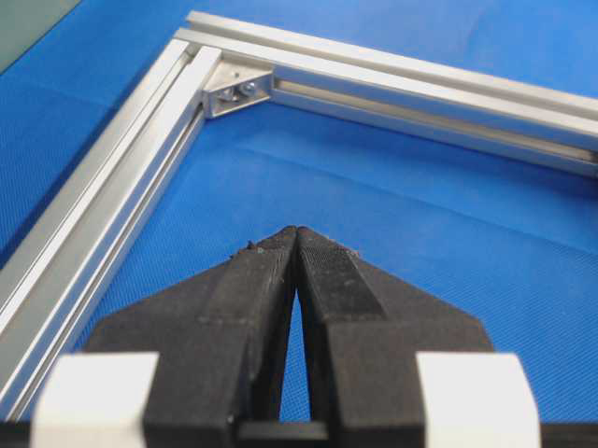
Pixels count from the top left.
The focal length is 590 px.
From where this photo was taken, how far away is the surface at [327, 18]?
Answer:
Around 40.2 cm.
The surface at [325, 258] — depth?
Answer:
Around 11.4 cm.
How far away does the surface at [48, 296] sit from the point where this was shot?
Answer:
Around 22.0 cm.
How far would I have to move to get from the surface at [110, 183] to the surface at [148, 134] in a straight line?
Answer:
Around 3.5 cm.
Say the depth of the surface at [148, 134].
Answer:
Around 28.5 cm.
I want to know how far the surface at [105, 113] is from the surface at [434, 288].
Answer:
Around 19.9 cm.
